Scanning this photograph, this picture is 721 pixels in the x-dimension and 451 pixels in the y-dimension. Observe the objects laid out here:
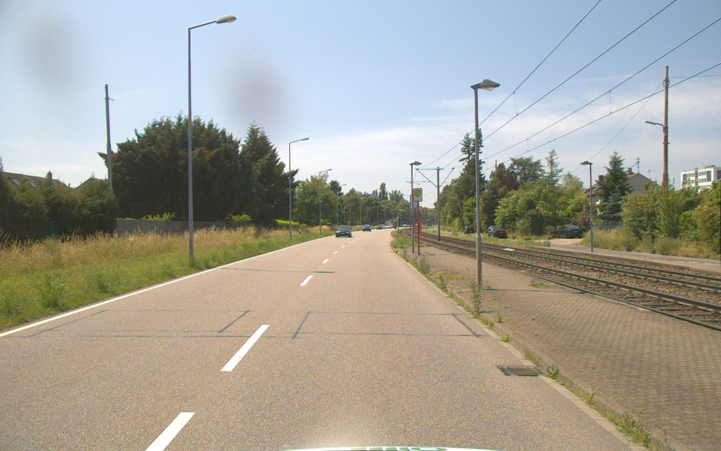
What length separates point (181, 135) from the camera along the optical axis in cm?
5442

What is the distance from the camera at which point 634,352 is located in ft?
23.2

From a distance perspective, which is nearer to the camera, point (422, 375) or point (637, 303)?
point (422, 375)

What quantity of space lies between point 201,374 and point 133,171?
5243 cm

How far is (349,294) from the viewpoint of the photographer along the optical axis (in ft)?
44.9

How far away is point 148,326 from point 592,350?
20.7 ft

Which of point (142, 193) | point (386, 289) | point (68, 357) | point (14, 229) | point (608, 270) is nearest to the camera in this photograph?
point (68, 357)

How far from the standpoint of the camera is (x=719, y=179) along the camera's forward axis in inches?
2198

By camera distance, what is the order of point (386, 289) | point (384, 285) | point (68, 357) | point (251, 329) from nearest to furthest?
point (68, 357) → point (251, 329) → point (386, 289) → point (384, 285)

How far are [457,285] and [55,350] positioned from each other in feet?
31.7

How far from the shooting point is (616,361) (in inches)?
260

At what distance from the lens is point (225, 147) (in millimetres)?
57847

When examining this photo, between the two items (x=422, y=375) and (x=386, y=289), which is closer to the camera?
(x=422, y=375)

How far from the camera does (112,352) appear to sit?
24.1 ft

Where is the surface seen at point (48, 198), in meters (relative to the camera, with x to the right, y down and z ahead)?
(-17.40, -1.23, 33.19)

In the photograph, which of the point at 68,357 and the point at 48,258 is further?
the point at 48,258

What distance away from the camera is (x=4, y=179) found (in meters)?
29.3

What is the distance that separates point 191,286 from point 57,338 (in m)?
6.92

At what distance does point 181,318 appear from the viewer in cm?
989

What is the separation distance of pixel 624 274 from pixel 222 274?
1301cm

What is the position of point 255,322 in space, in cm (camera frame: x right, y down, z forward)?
(-175, 152, 960)

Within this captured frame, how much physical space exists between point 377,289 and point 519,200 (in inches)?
2421

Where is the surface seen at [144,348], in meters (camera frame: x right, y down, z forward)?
(-2.78, 1.51, 7.62)
